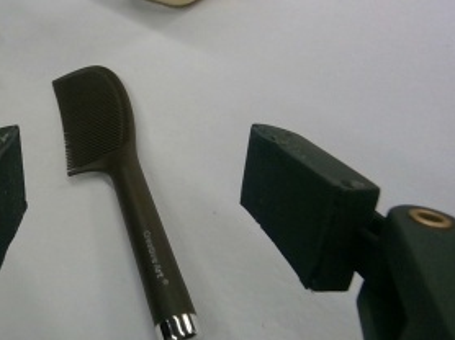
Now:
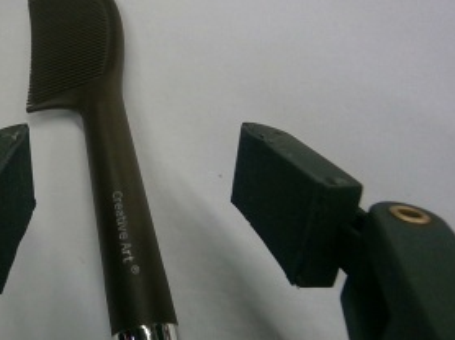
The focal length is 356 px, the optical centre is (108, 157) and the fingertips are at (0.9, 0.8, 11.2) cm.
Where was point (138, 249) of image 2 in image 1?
[165, 268]
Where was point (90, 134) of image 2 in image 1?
[120, 191]
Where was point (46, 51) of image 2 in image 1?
[75, 125]
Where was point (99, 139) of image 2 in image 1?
[127, 196]
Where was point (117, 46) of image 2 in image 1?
[129, 118]
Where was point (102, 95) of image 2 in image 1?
[125, 161]
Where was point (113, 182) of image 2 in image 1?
[142, 225]
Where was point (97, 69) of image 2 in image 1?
[118, 138]
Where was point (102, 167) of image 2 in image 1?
[133, 215]
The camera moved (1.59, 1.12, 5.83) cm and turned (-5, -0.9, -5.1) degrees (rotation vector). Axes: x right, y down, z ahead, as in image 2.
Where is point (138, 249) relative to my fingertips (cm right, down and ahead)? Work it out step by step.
Same point in image 1: (165, 268)
Lens distortion: small
Corrected for the turn = (165, 268) rotated by (5, 0.9, 5.1) degrees = (161, 240)
Parallax in x = 161 - 138 = 23 px
Pixels from centre = 161 - 108 = 53 px
Depth = (focal length * move right - pixels from centre * move ahead) / parallax = (356 * 1.59 - 53 * 5.83) / 23 = (566.04 - 308.99) / 23 = 257.05 / 23 = 11.2 cm
Right of the camera = (x - centre x) * depth / focal length = (138 - 108) * 11.2 / 356 = 0.9 cm
Down from the camera = (y - centre y) * depth / focal length = (249 - 157) * 11.2 / 356 = 2.9 cm
From the fingertips = (right, down, depth) - fingertips = (0.9, 2.9, 11.2) - (0.9, 0.8, 11.2) = (0.0, 2.1, 0.0) cm
Between the fingers? no
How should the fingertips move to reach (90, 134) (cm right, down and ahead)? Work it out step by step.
Same point in image 1: (120, 191)
Lens distortion: small
Corrected for the turn = (120, 191) rotated by (5, 0.9, 5.1) degrees = (124, 161)
Parallax in x = 124 - 90 = 34 px
Pixels from centre = 124 - 108 = 16 px
Depth = (focal length * move right - pixels from centre * move ahead) / parallax = (356 * 1.59 - 16 * 5.83) / 34 = (566.04 - 93.28) / 34 = 472.76 / 34 = 13.9 cm
Right of the camera = (x - centre x) * depth / focal length = (90 - 108) * 13.9 / 356 = -0.7 cm
Down from the camera = (y - centre y) * depth / focal length = (134 - 157) * 13.9 / 356 = -0.9 cm
From the fingertips = (right, down, depth) - fingertips = (-0.7, -0.9, 13.9) - (0.9, 0.8, 11.2) = (-1.6, -1.7, 2.7) cm
Between the fingers? no
